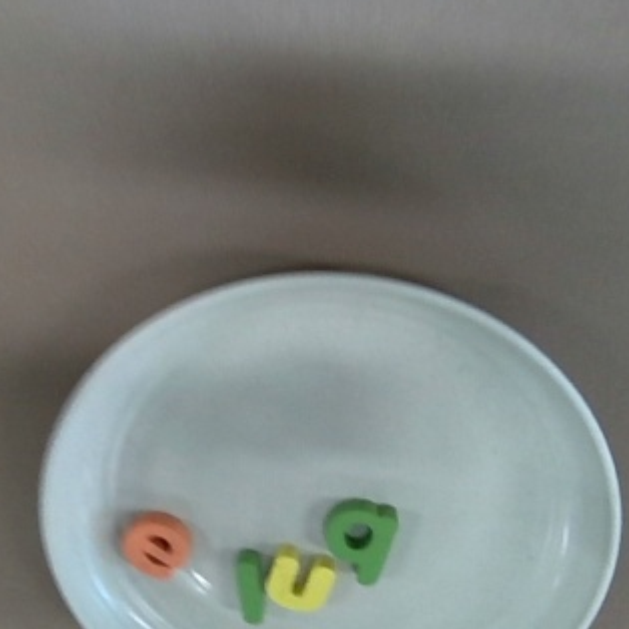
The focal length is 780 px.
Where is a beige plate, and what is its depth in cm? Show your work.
Location: (359, 415)
Opposite edges: (39, 510), (621, 510)
Apparent size = 621 - 39 = 582 px
Physical size ≈ 19.7 cm
Distance from the camera = focal length * physical size / apparent size = 780 * 19.7 / 582 = 26.4 cm
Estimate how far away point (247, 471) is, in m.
0.287
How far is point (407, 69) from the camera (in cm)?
22.7
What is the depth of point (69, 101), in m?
0.244
